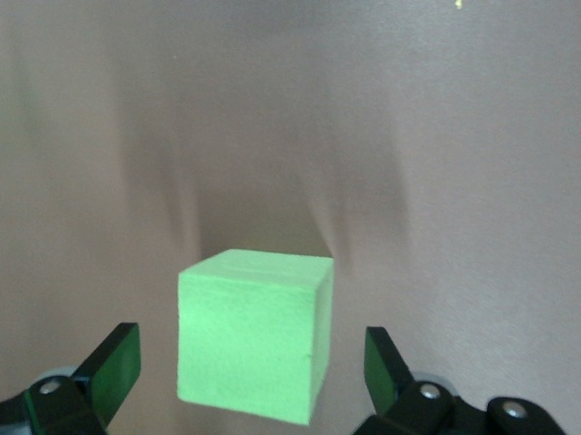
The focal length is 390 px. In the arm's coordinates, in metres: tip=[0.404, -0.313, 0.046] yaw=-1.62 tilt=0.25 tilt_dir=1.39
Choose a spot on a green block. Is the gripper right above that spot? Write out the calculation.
Green block: pixel (255, 331)
Spot straight below the gripper: (253, 346)
Error right in the image: about 0.003 m
Error up in the image: about 0.009 m
Image right, in the arm's axes = (cos(yaw), sin(yaw)) = (cos(-1.62), sin(-1.62)) = (-0.049, -0.999)
Image up, in the arm's axes = (-sin(yaw), cos(yaw)) = (0.999, -0.049)
Move = error right * image right + error up * image up = 0.003 * (-0.049, -0.999) + 0.009 * (0.999, -0.049) = (0.009, -0.003) m
Target = tip + move = (0.404, -0.313) + (0.009, -0.003) = (0.413, -0.316) m
Length of the move = sqrt(0.009^2 + (-0.003)^2) = 0.009 m
Lined up (within 0.02 m)? 0.009 < 0.02, so yes
